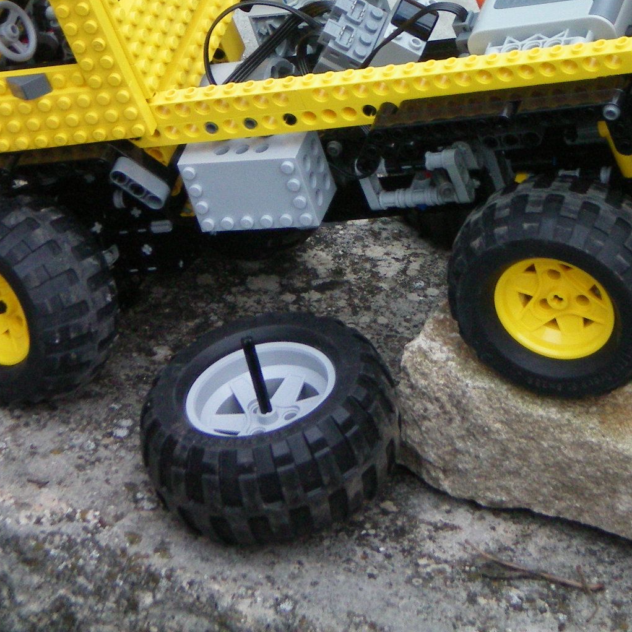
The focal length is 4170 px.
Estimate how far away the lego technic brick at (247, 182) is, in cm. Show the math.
Opposite edges: (187, 192), (333, 177)
Physical size ~ 5.5 cm
Size in pixels = sqrt((333 - 187)**2 + (192 - 177)**2) = 147 px
Depth = focal length * physical size / size in pixels = 4170 * 5.5 / 147 = 156.0 cm
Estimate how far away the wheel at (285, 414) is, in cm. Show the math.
Opposite edges: (140, 429), (397, 429)
Physical size ~ 9.5 cm
Size in pixels = 397 - 140 = 257 px
Depth = focal length * physical size / size in pixels = 4170 * 9.5 / 257 = 154.1 cm
